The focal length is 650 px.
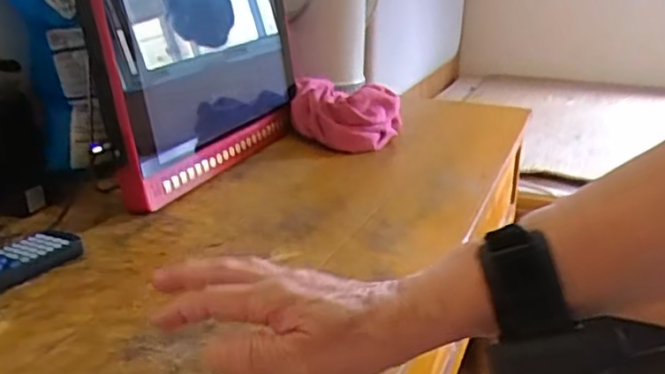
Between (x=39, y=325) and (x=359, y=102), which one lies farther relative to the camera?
(x=359, y=102)

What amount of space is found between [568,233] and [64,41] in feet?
1.85

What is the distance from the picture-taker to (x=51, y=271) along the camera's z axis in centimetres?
53.9

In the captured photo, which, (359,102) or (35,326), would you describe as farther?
(359,102)

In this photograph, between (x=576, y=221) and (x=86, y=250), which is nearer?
(x=576, y=221)

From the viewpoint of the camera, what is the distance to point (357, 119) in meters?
0.86

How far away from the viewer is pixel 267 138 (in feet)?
2.91

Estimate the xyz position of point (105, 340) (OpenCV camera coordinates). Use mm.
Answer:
(-155, 105, 456)

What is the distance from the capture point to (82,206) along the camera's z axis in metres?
0.68

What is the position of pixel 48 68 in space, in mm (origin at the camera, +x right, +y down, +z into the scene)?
(-293, -123, 697)

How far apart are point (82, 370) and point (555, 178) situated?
3.424 ft

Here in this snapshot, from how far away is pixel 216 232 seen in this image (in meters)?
0.62

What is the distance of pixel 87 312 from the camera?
0.49 meters

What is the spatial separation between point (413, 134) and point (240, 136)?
0.871 ft

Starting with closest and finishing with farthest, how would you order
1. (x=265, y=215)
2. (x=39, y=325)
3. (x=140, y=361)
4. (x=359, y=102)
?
(x=140, y=361) → (x=39, y=325) → (x=265, y=215) → (x=359, y=102)

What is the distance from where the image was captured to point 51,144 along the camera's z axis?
70.2 centimetres

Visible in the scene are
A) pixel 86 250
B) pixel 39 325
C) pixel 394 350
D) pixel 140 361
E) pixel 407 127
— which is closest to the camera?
pixel 394 350

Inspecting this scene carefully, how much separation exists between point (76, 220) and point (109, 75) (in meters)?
0.14

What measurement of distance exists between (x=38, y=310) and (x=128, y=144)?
0.19 m

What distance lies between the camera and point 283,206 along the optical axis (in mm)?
697

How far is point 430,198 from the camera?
737 mm

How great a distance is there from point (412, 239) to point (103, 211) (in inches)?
12.41

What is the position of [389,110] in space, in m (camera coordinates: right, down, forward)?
(0.078, -0.105, 0.896)
